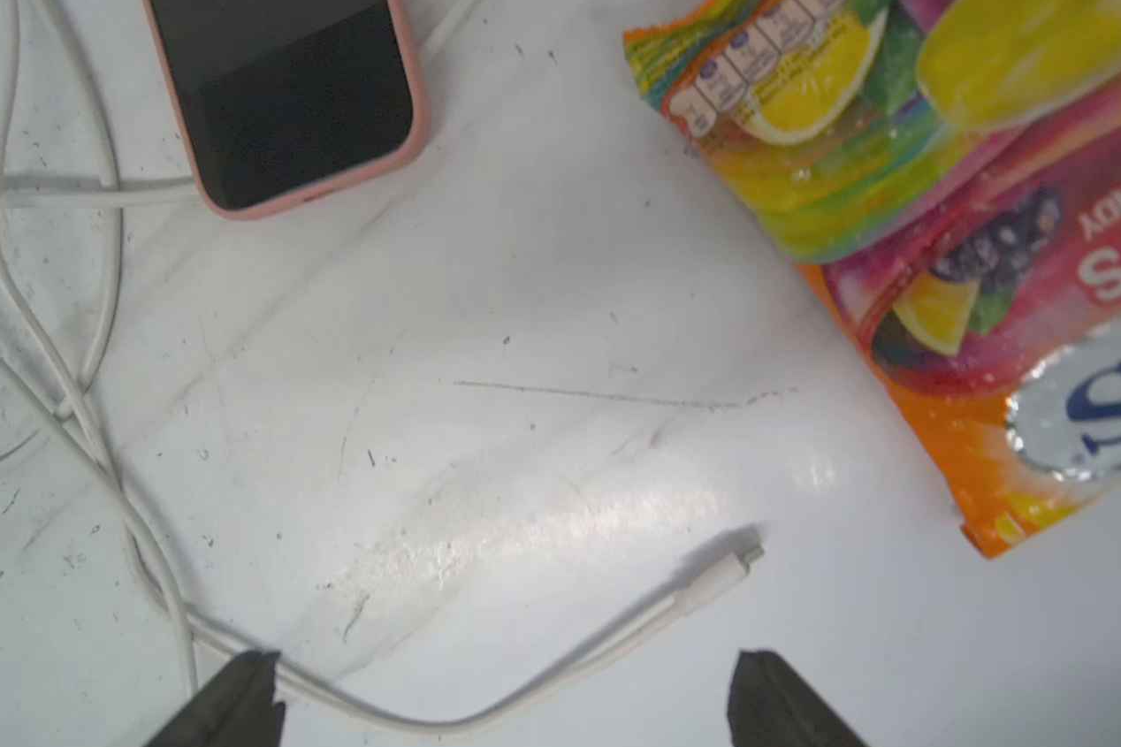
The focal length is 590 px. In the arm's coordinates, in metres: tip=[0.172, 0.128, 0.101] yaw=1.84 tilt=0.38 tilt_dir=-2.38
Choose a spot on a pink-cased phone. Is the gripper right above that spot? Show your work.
Pink-cased phone: at (409, 149)
Going straight down, the gripper lands at: (580, 482)
Gap right in the picture ≈ -0.048 m
Gap up in the picture ≈ 0.091 m
Picture right, in the arm's axes = (cos(yaw), sin(yaw)) = (cos(1.84), sin(1.84)) = (-0.266, 0.964)
Picture up, in the arm's axes = (-sin(yaw), cos(yaw)) = (-0.964, -0.266)
Move = gap right × picture right + gap up × picture up = -0.048 × (-0.266, 0.964) + 0.091 × (-0.964, -0.266) = (-0.075, -0.070) m
New position = tip + move = (0.172, 0.128) + (-0.075, -0.070) = (0.097, 0.058) m
Length of the move = √((-0.075)² + (-0.070)²) = 0.103 m
Lined up (within 0.02 m)? 0.103 ≥ 0.02, so no
